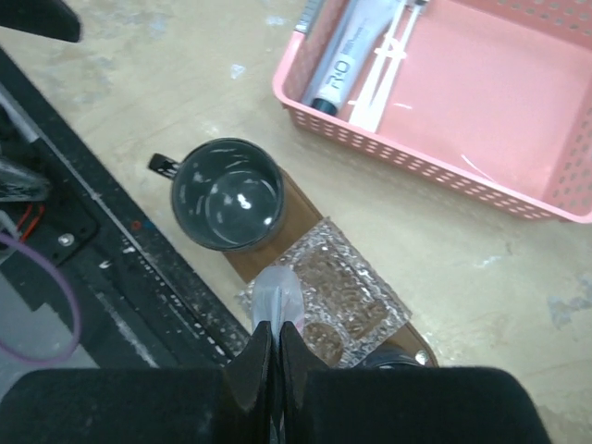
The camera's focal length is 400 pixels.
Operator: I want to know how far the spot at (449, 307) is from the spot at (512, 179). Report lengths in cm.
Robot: It's about 14.6 centimetres.
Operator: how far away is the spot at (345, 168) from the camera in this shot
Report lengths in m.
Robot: 0.427 metres or so.
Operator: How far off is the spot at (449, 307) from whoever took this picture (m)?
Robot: Looks like 0.408 metres.
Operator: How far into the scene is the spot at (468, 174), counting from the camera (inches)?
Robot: It's about 13.4 inches away.
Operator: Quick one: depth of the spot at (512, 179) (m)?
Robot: That's 0.414 metres.
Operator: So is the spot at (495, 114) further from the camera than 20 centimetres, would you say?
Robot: Yep
